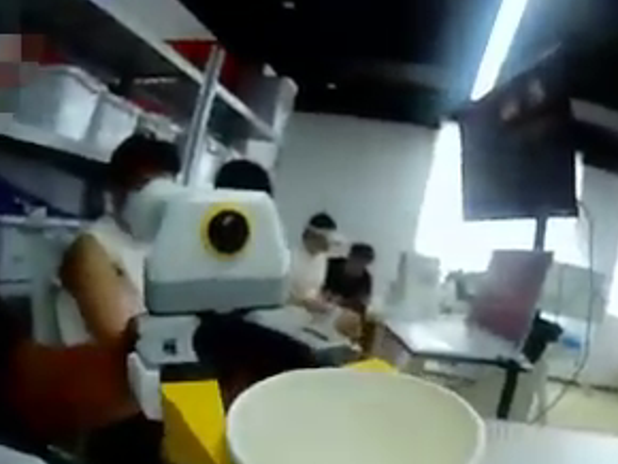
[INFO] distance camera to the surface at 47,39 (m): 1.76
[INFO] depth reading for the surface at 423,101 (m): 4.51
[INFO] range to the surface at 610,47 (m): 2.56
